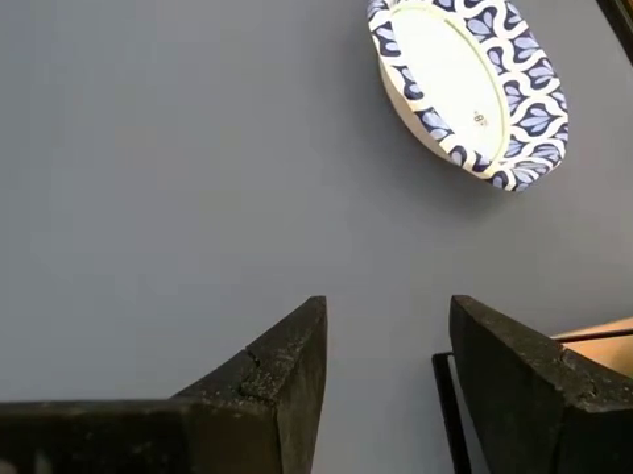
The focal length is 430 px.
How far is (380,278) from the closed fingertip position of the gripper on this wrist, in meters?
0.131

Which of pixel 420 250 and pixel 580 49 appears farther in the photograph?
pixel 580 49

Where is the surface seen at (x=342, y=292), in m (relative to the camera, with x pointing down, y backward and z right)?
(0.029, -0.223, 0.014)

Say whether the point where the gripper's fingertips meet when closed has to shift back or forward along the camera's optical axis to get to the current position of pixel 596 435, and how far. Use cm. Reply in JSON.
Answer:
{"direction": "back", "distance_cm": 5.9}

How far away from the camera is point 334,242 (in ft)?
0.754

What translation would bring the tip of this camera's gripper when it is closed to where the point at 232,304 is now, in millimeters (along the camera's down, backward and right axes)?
(10, -86, -56)

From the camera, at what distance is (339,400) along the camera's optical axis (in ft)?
0.670

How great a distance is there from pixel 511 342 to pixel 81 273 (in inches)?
6.21

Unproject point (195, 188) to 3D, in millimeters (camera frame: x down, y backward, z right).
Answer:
(-22, -202, -55)

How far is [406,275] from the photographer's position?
247 millimetres

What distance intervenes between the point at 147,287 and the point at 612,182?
1.482ft

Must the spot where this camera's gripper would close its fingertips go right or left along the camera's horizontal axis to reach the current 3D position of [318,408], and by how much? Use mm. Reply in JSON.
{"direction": "left", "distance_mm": 19}

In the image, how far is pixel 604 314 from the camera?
13.35 inches

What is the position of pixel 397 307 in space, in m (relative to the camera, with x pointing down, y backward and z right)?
(0.040, -0.237, 0.046)

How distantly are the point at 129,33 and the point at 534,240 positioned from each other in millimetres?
298

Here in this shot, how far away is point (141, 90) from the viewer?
204 millimetres

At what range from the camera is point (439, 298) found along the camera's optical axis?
0.254 m

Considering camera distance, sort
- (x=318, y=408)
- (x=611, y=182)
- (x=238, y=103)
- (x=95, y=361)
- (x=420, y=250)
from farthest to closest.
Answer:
(x=611, y=182), (x=420, y=250), (x=238, y=103), (x=95, y=361), (x=318, y=408)

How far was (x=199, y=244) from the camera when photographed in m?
0.196

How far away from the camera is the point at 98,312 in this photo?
0.169 m

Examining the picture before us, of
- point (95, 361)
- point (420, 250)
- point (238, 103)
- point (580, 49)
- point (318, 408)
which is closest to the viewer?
point (318, 408)

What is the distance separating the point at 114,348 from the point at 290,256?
0.086 meters

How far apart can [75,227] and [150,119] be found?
0.060 metres

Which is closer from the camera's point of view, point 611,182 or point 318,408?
point 318,408

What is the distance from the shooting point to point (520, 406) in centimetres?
6.8

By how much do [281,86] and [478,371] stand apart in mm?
203

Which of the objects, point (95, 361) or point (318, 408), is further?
point (95, 361)
